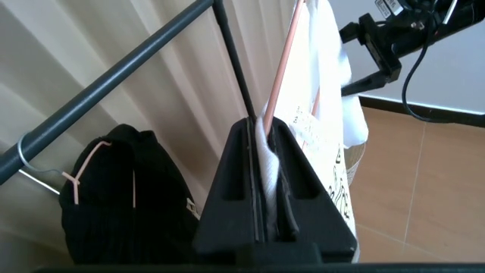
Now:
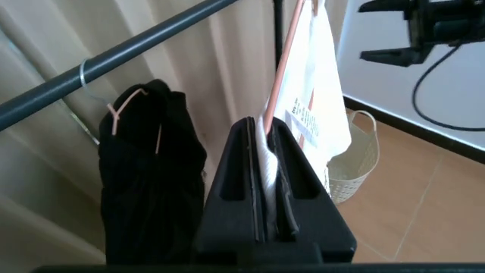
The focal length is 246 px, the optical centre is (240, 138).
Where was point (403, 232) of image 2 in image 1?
[407, 209]
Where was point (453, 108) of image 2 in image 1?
[422, 78]
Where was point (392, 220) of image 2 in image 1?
[393, 200]
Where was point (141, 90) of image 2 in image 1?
[103, 143]
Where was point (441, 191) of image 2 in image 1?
[432, 160]
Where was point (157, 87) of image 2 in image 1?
[120, 135]
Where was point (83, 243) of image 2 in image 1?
out of view
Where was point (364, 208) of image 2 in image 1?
[364, 195]
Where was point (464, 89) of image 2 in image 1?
[427, 59]
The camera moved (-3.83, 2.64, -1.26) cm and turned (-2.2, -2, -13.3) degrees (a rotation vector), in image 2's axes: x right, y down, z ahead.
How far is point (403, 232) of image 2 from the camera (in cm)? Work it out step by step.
Match in image 1: (407, 209)
Lens distortion: small
Corrected for the turn = (407, 209) rotated by (2.2, 2, 13.3) degrees = (397, 238)
Parallax in x = 397 - 403 = -6 px, too small to triangulate
Depth ≈ 119.4 cm
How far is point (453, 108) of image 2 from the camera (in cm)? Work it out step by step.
Match in image 1: (422, 78)
Lens distortion: small
Corrected for the turn = (422, 78) rotated by (2.2, 2, 13.3) degrees = (447, 112)
Parallax in x = 447 - 453 = -6 px, too small to triangulate
Depth ≈ 126.2 cm
